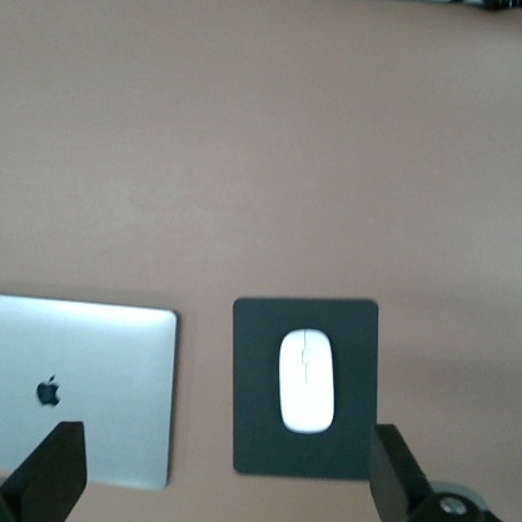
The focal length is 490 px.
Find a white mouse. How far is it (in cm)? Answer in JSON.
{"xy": [306, 353], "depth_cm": 53.2}
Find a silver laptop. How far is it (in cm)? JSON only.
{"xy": [21, 366], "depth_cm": 58.1}
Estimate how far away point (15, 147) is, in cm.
58.2
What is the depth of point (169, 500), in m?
0.575
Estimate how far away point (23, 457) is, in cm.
58.5
